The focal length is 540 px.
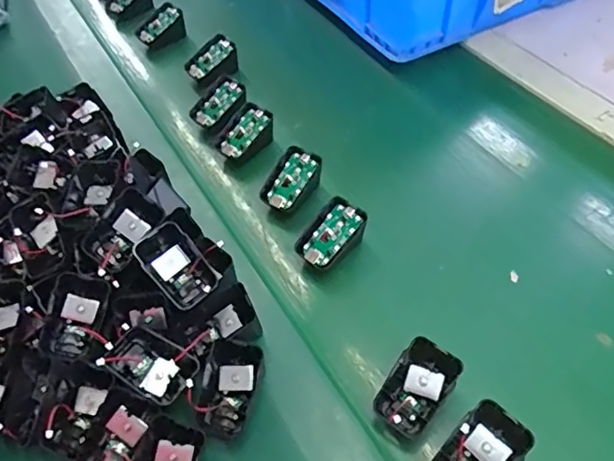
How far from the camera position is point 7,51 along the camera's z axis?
0.83 metres

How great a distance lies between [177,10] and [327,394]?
0.59 m

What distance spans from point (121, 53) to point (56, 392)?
528mm

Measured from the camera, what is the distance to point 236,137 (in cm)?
60.4

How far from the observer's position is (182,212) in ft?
1.67

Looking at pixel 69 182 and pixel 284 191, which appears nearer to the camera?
pixel 69 182

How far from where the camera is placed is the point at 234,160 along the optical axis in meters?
0.61

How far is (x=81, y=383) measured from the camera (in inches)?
16.99

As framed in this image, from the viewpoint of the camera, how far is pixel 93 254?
0.46 m

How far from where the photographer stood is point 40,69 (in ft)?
2.83

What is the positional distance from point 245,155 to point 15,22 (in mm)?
487

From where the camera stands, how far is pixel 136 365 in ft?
1.40

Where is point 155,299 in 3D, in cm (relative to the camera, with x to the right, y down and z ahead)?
(-12.5, 5.6, 44.0)

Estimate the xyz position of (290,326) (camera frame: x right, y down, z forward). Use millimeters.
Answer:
(-14, 83, 466)

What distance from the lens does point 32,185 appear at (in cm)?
51.3

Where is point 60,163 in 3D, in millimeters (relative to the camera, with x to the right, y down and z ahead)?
(-227, -62, 494)

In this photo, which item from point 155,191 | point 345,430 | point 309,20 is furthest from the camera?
point 309,20

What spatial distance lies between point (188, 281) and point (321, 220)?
0.453 ft

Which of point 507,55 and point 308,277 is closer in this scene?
point 308,277

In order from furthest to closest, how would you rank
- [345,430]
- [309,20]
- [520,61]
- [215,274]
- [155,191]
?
1. [309,20]
2. [520,61]
3. [155,191]
4. [215,274]
5. [345,430]

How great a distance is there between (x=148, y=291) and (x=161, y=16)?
488mm

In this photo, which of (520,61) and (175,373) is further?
(520,61)

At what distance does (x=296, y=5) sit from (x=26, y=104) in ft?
1.63
